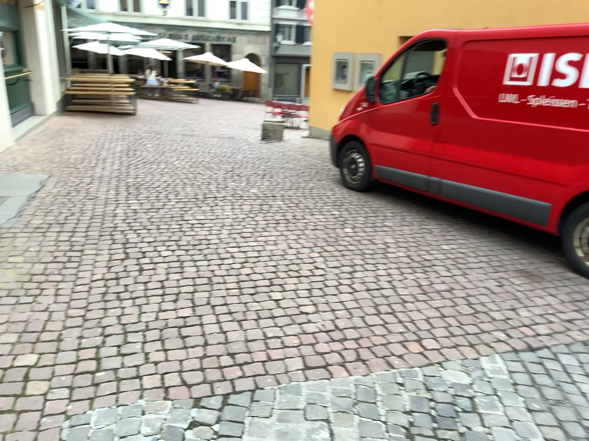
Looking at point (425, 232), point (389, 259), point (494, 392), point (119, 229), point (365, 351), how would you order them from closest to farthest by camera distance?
point (494, 392) → point (365, 351) → point (389, 259) → point (119, 229) → point (425, 232)

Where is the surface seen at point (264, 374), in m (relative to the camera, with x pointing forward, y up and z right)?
(2.45, -0.77, -0.13)

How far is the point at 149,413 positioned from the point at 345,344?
3.67 feet

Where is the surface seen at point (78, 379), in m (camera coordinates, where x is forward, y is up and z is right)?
(2.37, -0.77, -1.02)

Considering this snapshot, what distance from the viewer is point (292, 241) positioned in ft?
14.1

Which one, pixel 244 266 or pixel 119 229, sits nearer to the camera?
pixel 244 266

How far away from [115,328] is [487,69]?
3.63 metres

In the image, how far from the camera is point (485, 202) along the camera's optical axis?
4.40 metres

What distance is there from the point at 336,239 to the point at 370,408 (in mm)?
2293

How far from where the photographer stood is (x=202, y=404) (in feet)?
7.25

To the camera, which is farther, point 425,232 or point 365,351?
point 425,232

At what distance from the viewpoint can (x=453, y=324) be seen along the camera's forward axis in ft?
9.95

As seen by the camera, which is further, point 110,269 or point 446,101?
point 446,101

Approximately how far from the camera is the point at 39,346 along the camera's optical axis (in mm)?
2570

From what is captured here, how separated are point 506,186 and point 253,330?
2.61 meters

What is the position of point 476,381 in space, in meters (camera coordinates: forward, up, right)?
(2.48, -0.82, 0.95)

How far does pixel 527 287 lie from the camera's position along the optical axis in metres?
3.61

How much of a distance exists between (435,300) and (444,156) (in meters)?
1.77

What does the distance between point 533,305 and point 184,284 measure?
7.88 ft

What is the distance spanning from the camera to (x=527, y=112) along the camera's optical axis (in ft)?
13.0

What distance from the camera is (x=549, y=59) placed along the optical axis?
149 inches

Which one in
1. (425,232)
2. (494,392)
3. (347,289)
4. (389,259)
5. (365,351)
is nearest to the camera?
(494,392)

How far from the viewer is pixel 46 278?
3.37 m
